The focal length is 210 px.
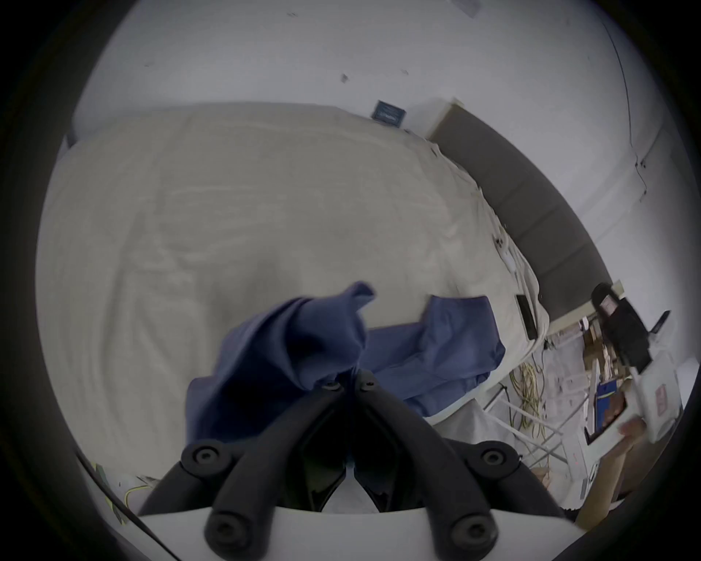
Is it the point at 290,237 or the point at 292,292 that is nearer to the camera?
the point at 292,292

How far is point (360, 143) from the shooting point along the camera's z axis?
58.3 cm

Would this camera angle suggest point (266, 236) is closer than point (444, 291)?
Yes

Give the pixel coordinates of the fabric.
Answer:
(296,350)

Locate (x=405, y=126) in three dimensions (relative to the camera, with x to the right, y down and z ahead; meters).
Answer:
(0.314, -0.895, 0.952)

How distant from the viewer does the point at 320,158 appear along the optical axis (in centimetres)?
45.8

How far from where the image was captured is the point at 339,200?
0.40 m

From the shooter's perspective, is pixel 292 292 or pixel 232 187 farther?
pixel 232 187

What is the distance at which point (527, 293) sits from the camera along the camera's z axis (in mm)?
518

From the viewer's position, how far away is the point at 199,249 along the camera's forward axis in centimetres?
24.9

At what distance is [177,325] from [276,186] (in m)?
0.30

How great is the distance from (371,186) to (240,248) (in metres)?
0.34

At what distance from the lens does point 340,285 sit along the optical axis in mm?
313

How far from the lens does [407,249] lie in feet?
1.33

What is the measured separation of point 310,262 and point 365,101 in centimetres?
101.8

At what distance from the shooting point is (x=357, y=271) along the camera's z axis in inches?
13.29

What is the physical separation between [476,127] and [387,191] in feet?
2.38

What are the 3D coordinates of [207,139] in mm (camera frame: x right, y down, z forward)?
(-374, -368, 366)
